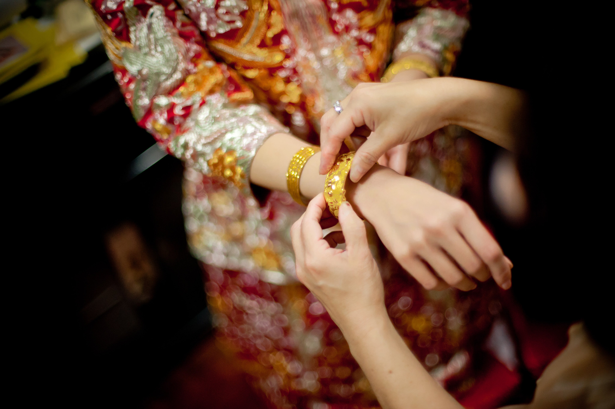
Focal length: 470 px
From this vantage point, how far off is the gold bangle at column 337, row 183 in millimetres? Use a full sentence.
From the viewpoint of this photo, the gold bangle at column 337, row 183 is 471 mm away.

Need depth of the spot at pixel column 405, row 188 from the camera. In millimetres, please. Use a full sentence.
By my estimate, the spot at pixel column 405, row 188 is 443 mm from the camera.

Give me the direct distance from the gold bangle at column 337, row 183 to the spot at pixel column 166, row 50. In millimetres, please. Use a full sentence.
A string stretched from the gold bangle at column 337, row 183 to the spot at pixel column 166, row 50 would measure 237 mm.

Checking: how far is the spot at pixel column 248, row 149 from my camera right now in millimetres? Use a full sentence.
From the lens, the spot at pixel column 248, row 149 is about 508 mm away.

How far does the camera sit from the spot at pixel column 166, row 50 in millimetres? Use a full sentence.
In this image, the depth of the spot at pixel column 166, row 50 is roughly 512 mm.

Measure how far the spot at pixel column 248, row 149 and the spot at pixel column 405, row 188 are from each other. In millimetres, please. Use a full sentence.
The spot at pixel column 405, row 188 lies at a distance from the spot at pixel column 248, row 149 of about 174 mm.

